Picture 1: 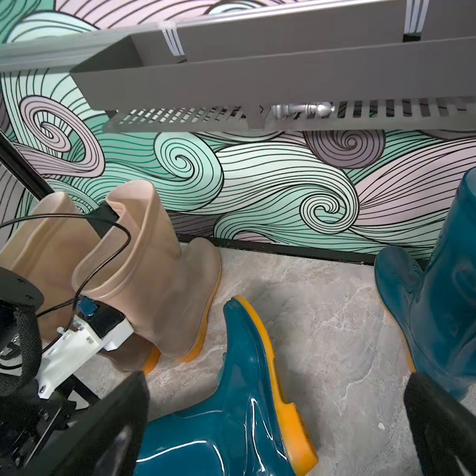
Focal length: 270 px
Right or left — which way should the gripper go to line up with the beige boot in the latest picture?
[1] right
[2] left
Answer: [2] left
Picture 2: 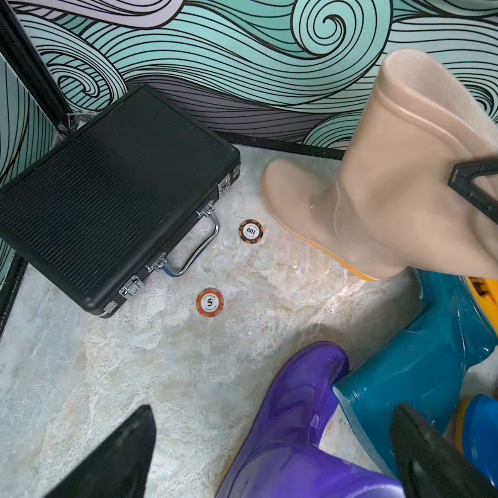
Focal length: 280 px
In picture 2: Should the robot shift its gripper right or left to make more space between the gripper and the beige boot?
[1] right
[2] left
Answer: [2] left
